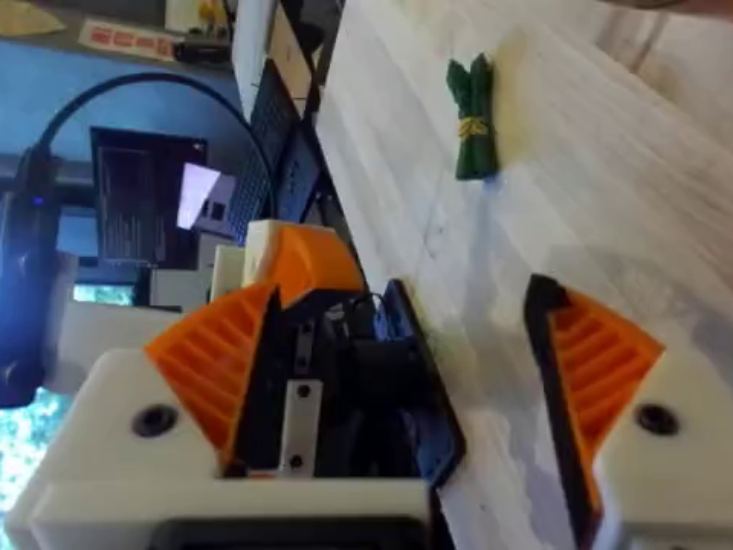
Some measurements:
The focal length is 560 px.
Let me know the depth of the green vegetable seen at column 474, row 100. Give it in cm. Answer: Estimated at 42.4 centimetres.
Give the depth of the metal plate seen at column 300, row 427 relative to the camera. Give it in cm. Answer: Looks like 31.1 centimetres.
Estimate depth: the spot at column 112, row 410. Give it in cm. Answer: The depth is 14.7 centimetres.
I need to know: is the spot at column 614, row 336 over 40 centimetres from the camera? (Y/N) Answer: N
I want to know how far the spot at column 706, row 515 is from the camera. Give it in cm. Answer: Estimated at 11.1 centimetres.
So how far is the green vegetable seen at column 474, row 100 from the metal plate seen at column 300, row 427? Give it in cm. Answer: About 27.4 centimetres, straight-line.
